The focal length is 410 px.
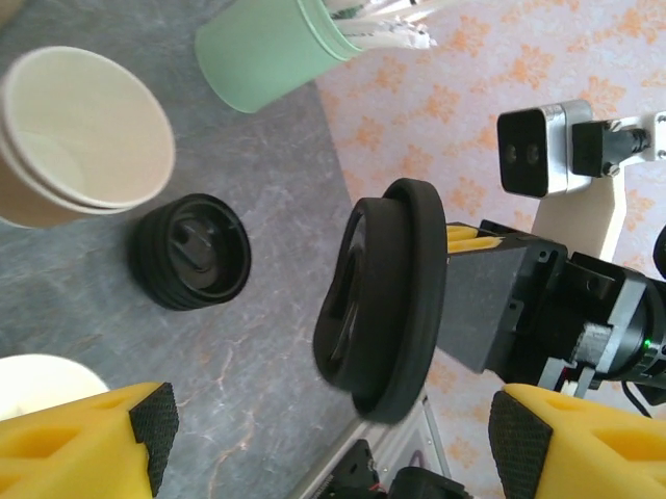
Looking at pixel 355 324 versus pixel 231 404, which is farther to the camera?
pixel 231 404

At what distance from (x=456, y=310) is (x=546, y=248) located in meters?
0.048

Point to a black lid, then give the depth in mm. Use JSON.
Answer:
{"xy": [390, 301], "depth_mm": 119}

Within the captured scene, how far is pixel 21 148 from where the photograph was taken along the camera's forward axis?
18.5cm

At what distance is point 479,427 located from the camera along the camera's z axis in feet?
2.210

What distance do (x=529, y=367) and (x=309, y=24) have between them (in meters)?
0.334

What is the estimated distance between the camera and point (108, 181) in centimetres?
26.9

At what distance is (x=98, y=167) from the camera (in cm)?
27.8

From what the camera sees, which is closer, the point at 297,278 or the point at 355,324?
the point at 355,324

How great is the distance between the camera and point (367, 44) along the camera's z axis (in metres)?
0.387

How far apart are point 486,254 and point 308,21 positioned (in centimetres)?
30.0

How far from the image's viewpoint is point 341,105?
0.686 m

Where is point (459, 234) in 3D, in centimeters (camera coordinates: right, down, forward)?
(6.5, -0.8, 20.3)

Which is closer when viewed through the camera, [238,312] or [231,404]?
[231,404]

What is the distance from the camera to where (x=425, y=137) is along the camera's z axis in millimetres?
626

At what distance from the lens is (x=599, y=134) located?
6.55 inches

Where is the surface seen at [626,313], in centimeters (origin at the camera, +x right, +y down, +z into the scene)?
(11.6, 2.5, 15.8)

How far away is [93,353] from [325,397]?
279mm
